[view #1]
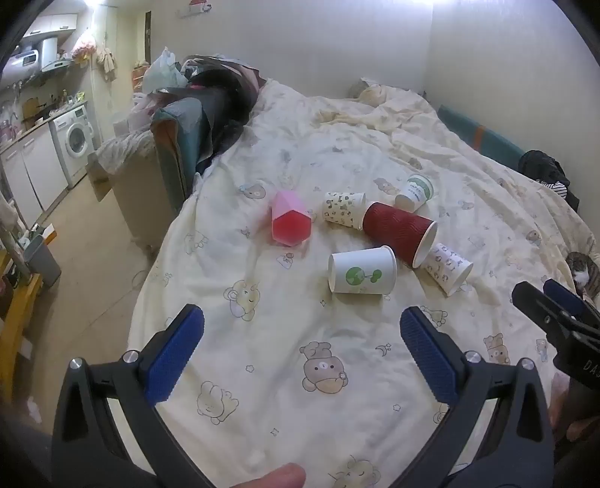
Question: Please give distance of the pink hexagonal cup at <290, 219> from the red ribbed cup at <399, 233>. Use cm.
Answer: 17.3

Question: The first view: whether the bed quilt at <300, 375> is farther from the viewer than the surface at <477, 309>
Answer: no

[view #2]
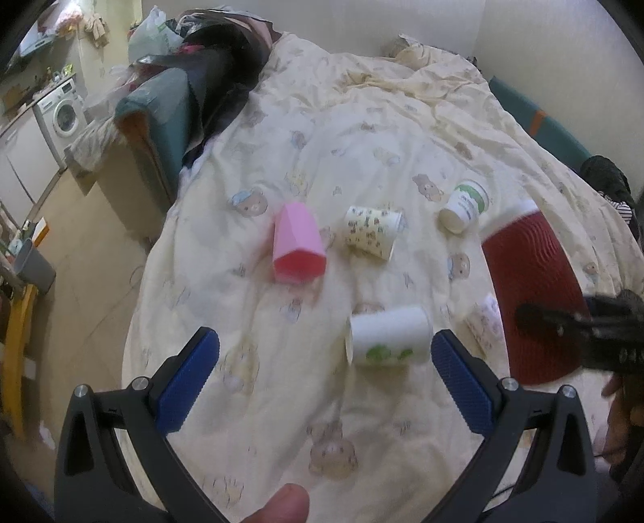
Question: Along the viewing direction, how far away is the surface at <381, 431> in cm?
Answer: 22.2

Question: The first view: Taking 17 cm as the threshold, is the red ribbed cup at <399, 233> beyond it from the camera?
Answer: yes

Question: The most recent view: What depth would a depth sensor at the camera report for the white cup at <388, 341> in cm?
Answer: 22.6

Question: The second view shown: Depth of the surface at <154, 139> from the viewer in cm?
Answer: 29.4

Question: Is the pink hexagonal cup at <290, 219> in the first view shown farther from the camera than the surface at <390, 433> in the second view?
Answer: yes

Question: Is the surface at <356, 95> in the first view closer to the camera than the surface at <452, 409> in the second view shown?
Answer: no

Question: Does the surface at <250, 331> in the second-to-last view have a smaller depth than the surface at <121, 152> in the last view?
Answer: yes

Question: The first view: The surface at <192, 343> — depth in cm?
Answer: 8.8

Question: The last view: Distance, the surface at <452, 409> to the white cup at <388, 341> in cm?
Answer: 14.2

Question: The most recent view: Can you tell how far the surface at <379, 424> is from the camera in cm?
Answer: 22.6

